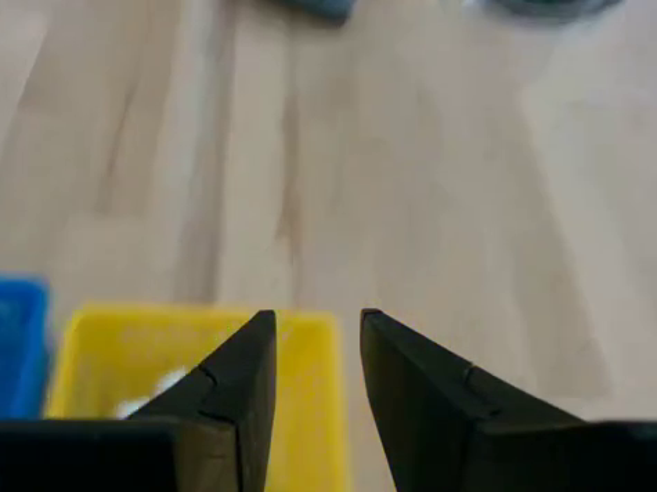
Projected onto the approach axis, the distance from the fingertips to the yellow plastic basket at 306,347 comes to 8.1 centimeters.
